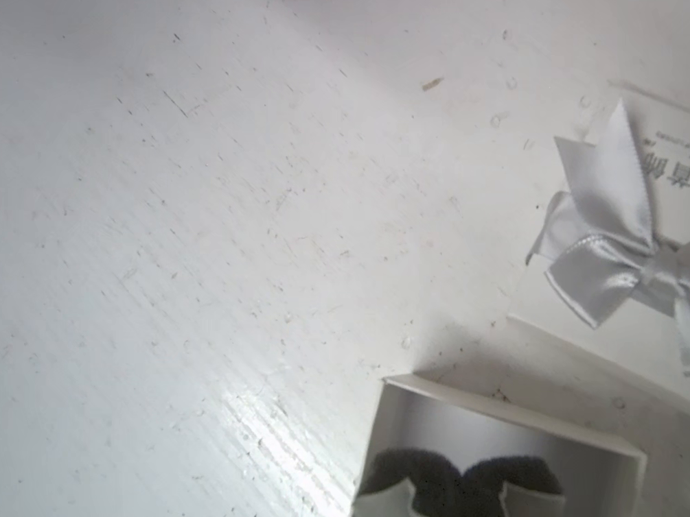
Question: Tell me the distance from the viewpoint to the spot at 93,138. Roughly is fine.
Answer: 0.23 m

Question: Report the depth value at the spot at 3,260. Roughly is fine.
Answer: 0.23 m

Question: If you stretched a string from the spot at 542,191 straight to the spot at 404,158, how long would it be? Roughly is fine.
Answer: 0.05 m

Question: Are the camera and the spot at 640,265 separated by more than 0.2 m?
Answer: no

